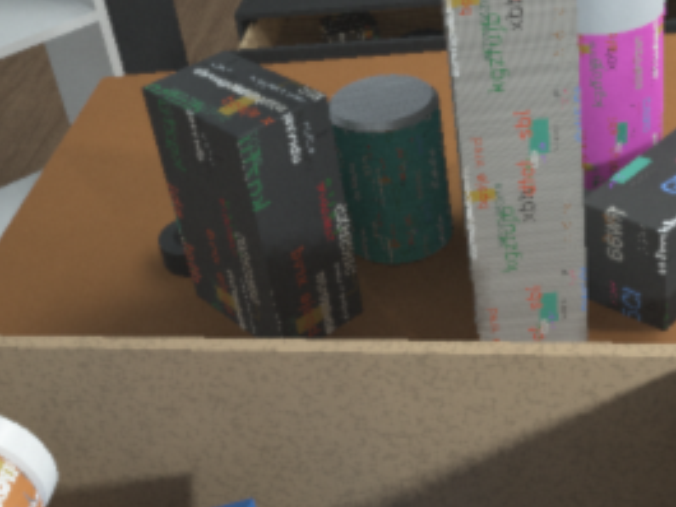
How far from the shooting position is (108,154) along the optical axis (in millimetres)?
958

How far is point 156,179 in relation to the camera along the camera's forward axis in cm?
91.1

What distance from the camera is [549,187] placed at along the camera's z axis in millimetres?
557

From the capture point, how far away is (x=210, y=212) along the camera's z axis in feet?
2.259

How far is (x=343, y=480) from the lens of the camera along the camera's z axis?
18.71 inches

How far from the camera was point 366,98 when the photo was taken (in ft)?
2.408

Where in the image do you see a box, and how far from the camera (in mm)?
(256, 197), 637 mm
